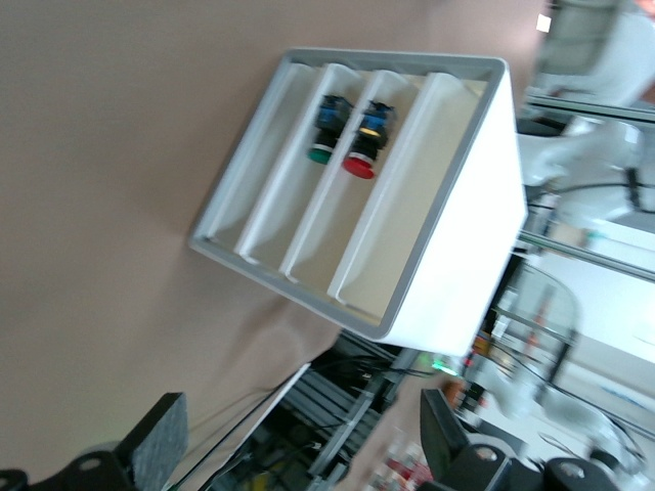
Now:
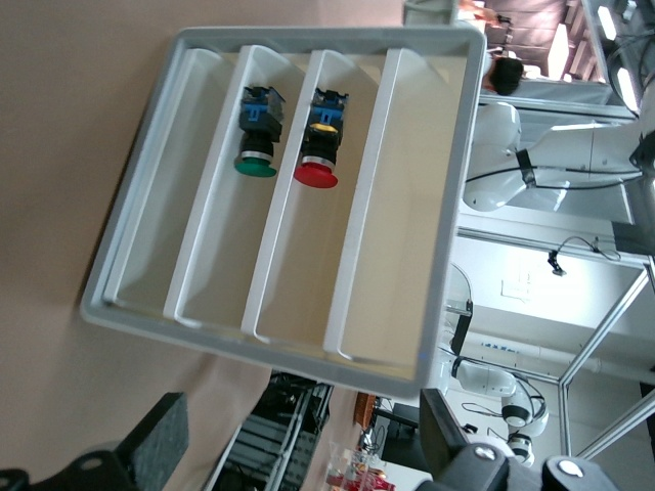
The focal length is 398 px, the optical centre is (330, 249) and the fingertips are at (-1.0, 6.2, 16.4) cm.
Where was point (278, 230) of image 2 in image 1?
[320, 203]
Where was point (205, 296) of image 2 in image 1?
[268, 246]
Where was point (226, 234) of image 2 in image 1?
[291, 203]
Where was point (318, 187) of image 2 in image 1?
[360, 177]
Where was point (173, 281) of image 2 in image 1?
[245, 228]
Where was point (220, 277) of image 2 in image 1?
[279, 234]
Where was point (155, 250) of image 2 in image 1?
[243, 208]
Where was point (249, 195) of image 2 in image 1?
[314, 177]
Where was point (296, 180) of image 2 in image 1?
[344, 170]
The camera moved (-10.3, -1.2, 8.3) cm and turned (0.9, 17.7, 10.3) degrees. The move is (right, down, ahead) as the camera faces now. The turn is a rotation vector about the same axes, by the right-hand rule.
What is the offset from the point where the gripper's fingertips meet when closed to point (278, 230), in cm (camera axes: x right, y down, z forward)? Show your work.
In image 1: (320, 203)
Lens distortion: small
With the camera's turn undone = (320, 203) rotated by (-0.9, -17.7, -10.3) degrees = (184, 221)
Shift in x = 184 − 278 = -94 px
Pixels from centre = 184 − 330 = -146 px
Depth = (focal length × move right − pixels from centre × move ahead) ÷ shift = (398 × (-10.3) − (-146) × 8.3) ÷ (-94) = (-4099.4 − (-1211.8)) ÷ (-94) = -2887.6 ÷ (-94) = 30.7 cm
Right of the camera = (x − centre x) × depth ÷ focal length = (278 − 330) × 30.7 ÷ 398 = -4.0 cm
Down from the camera = (y − centre y) × depth ÷ focal length = (230 − 249) × 30.7 ÷ 398 = -1.5 cm
Offset = (right, down, depth) − fingertips = (-4.0, -1.5, 30.7) − (-1.0, 6.2, 16.4) = (-3.0, -7.7, 14.3) cm
If I closed now, would that point be between the fingertips? no
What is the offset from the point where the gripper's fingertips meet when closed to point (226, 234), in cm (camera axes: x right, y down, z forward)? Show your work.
In image 1: (291, 203)
Lens distortion: small
With the camera's turn undone = (291, 203) rotated by (-0.9, -17.7, -10.3) degrees = (151, 226)
Shift in x = 151 − 226 = -75 px
Pixels from centre = 151 − 330 = -179 px
Depth = (focal length × move right − pixels from centre × move ahead) ÷ shift = (398 × (-10.3) − (-179) × 8.3) ÷ (-75) = (-4099.4 − (-1485.7)) ÷ (-75) = -2613.7 ÷ (-75) = 34.8 cm
Right of the camera = (x − centre x) × depth ÷ focal length = (226 − 330) × 34.8 ÷ 398 = -9.1 cm
Down from the camera = (y − centre y) × depth ÷ focal length = (234 − 249) × 34.8 ÷ 398 = -1.3 cm
Offset = (right, down, depth) − fingertips = (-9.1, -1.3, 34.8) − (-1.0, 6.2, 16.4) = (-8.1, -7.5, 18.4) cm
If I closed now, would that point be between the fingertips? no
